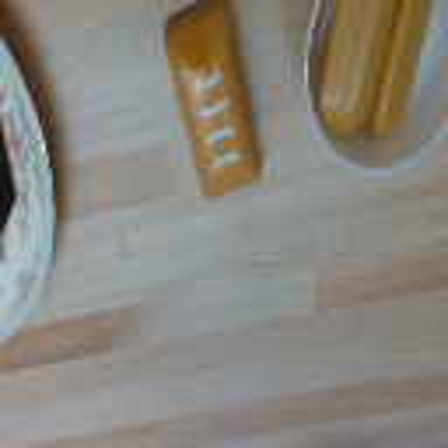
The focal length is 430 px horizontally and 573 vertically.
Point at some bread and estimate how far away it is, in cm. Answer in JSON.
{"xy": [215, 96], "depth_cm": 30.9}
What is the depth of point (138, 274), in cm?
38.8
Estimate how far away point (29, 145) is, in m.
0.334
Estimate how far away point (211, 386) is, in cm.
43.2
